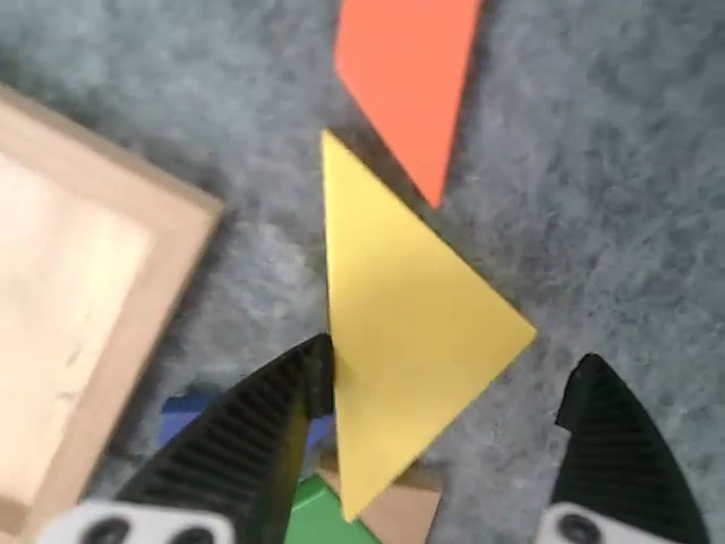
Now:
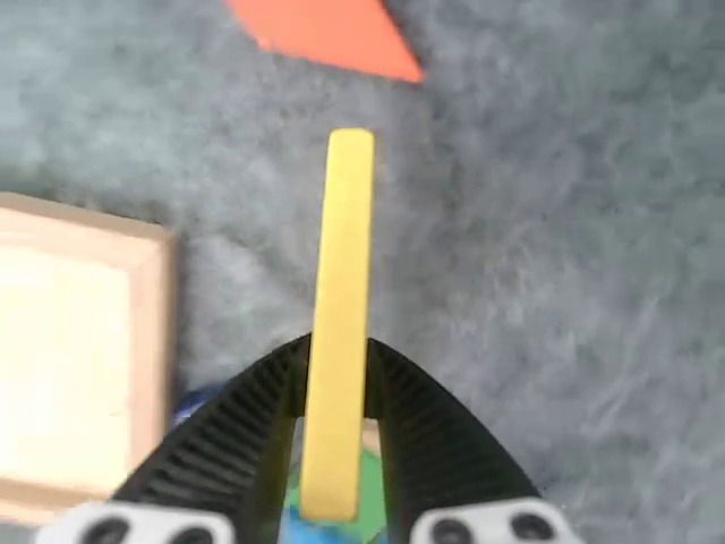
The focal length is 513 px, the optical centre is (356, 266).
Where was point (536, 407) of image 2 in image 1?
[531, 483]
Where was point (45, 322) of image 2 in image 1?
[27, 272]
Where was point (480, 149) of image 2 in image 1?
[572, 210]
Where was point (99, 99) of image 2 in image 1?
[197, 37]
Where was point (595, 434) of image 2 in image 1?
hidden
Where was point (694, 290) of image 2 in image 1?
[709, 397]
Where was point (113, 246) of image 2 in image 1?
[159, 205]
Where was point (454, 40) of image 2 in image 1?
[586, 97]
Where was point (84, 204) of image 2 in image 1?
[128, 145]
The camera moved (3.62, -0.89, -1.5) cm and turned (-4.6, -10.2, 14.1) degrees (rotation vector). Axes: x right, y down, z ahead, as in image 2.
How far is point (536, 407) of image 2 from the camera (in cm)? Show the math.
Match in image 1: (531, 483)
Lens distortion: small
With the camera's turn undone = (531, 483) rotated by (4.6, 10.2, -14.1) degrees = (681, 390)
Shift in x = 681 - 536 = 145 px
Pixels from centre = 681 - 356 = 325 px
Depth = (focal length × move right - pixels from centre × move ahead) / shift = (513 × 3.62 - 325 × (-1.5)) / 145 = (1857.06 - (-487.5)) / 145 = 2344.56 / 145 = 16.2 cm
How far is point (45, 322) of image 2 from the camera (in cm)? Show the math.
Match in image 1: (27, 272)
Lens distortion: small
With the camera's turn undone = (27, 272) rotated by (4.6, 10.2, -14.1) degrees = (149, 295)
Shift in x = 149 - 45 = 104 px
Pixels from centre = 149 - 356 = -207 px
Depth = (focal length × move right - pixels from centre × move ahead) / shift = (513 × 3.62 - (-207) × (-1.5)) / 104 = (1857.06 - 310.5) / 104 = 1546.56 / 104 = 14.9 cm
